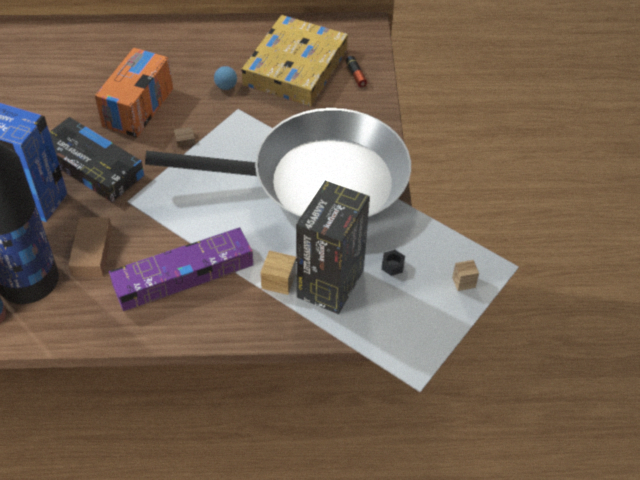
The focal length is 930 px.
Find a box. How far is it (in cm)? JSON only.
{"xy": [94, 160], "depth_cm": 145.0}
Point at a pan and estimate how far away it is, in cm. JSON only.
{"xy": [317, 158], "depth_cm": 149.8}
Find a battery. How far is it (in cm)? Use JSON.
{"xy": [356, 71], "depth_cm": 161.4}
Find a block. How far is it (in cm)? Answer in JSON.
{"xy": [184, 136], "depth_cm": 151.4}
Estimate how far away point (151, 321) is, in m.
1.307
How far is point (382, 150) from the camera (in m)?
1.498
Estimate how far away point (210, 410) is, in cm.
212.9
